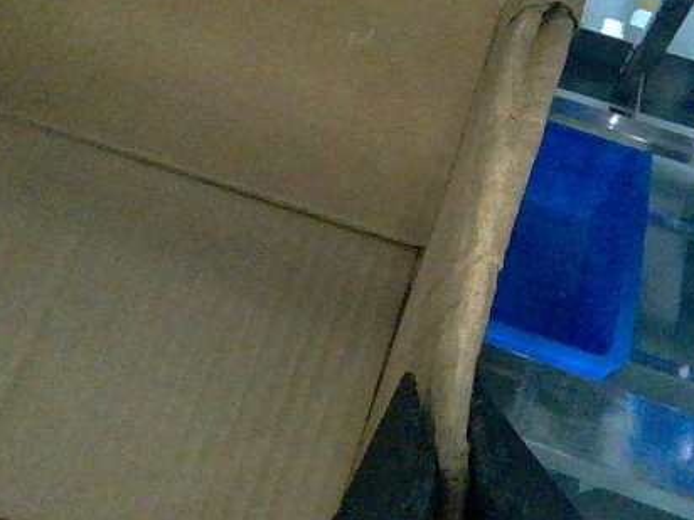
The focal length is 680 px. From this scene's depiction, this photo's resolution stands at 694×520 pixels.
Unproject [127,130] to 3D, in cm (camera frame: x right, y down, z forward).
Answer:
(-9.4, -5.6, 29.3)

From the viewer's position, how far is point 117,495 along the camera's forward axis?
24.3cm

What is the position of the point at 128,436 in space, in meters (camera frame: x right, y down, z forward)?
(-0.079, 0.064, 0.249)

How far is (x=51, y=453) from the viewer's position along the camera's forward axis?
0.811 ft

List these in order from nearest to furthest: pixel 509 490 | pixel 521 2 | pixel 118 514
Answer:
1. pixel 509 490
2. pixel 521 2
3. pixel 118 514

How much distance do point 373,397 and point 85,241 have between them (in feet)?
0.429

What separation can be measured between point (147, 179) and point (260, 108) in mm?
57

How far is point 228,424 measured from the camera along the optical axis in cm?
25.1

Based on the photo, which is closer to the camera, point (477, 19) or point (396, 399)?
point (396, 399)

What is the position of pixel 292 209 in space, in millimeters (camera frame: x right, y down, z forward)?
(-22, -21, 281)

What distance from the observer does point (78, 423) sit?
0.251 meters

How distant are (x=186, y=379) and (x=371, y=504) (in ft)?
0.641

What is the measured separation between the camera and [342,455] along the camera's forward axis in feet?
0.807

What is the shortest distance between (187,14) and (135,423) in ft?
0.612

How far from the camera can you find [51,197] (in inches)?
11.08

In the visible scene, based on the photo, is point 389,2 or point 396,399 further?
point 389,2

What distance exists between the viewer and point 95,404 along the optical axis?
9.96 inches

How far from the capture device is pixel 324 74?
304 millimetres

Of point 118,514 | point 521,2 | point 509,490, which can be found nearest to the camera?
point 509,490

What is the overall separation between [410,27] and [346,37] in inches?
1.20

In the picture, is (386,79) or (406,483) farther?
(386,79)

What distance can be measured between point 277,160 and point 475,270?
21.1 centimetres

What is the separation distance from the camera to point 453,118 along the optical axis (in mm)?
296
